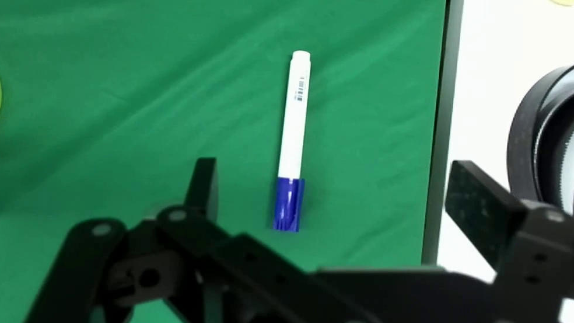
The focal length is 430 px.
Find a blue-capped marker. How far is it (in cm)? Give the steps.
Location: (290, 184)
Edge pixels: (286, 230), (301, 50)
Size in the image = √((301 - 286)² + (230 - 50)²) = 181 px
Real size ≈ 13.4 cm
Depth = focal length × real size / size in the image = 430 × 13.4 / 181 = 31.8 cm
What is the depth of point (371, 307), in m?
0.084
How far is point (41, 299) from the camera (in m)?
0.086
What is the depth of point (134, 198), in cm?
29.4
